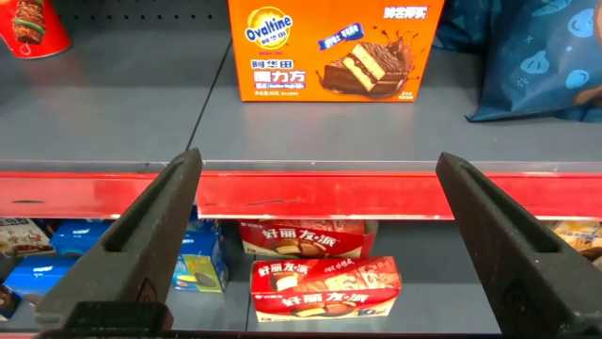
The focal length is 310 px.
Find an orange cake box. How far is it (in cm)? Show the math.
Position in the image: (326, 50)
Edges: (234, 50), (429, 50)
Span in the image = 429 - 234 = 195 px
True span ≈ 17.3 cm
Depth = focal length · true span / span in the image = 310 · 17.3 / 195 = 27.5 cm
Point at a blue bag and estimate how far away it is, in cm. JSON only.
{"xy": [544, 59], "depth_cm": 24.7}
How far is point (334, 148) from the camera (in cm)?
25.4
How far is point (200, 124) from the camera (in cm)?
28.1
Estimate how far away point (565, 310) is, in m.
0.062
